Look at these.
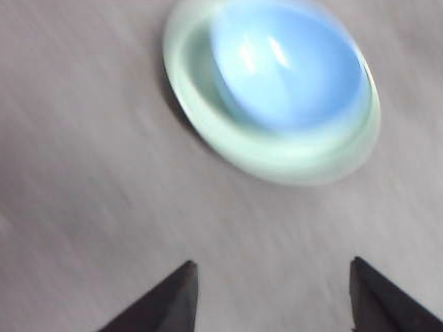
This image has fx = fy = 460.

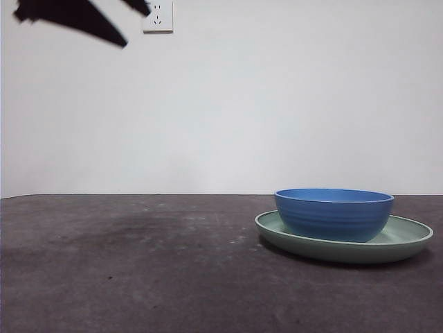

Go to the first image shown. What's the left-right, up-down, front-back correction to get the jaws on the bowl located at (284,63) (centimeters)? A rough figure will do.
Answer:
Right: 1 cm; up: 0 cm; forward: 35 cm.
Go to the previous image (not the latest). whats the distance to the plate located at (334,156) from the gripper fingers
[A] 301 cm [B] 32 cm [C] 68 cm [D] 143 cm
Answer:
B
